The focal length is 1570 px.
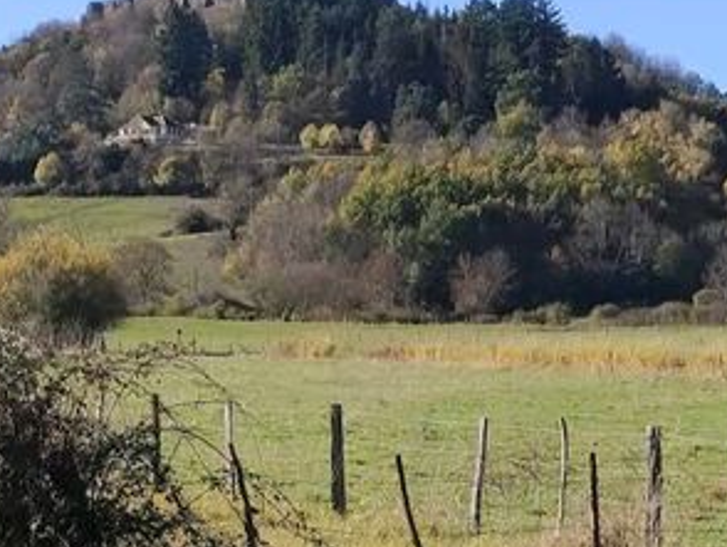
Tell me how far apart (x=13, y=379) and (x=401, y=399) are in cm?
2873

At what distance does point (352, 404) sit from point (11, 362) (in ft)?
90.6

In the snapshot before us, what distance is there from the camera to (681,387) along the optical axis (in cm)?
4281

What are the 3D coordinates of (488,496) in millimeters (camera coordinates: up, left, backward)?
(-3143, -1766, -22104)

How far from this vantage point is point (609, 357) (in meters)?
49.3

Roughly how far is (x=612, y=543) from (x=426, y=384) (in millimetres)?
30231

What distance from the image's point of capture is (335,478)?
66.9 ft

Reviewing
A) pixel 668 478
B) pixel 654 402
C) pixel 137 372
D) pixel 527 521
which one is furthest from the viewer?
pixel 654 402

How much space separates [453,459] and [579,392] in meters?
16.0

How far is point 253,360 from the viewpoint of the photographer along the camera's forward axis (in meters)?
59.6

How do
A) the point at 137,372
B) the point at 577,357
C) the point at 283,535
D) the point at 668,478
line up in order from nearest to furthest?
the point at 137,372
the point at 283,535
the point at 668,478
the point at 577,357

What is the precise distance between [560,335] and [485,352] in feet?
54.0

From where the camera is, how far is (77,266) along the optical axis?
67023 mm

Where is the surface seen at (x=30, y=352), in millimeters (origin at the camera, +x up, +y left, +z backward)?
(-638, 2689, -12645)

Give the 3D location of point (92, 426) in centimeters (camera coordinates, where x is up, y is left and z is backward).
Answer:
(-120, 212, -1220)

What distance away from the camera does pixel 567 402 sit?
39478 millimetres

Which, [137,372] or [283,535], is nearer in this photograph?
[137,372]

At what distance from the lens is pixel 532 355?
51.8 m

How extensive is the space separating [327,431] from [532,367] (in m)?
19.3

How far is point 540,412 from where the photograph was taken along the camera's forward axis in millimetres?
36911

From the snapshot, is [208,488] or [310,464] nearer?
[208,488]

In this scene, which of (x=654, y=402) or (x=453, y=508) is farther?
(x=654, y=402)

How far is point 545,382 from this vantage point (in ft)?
150
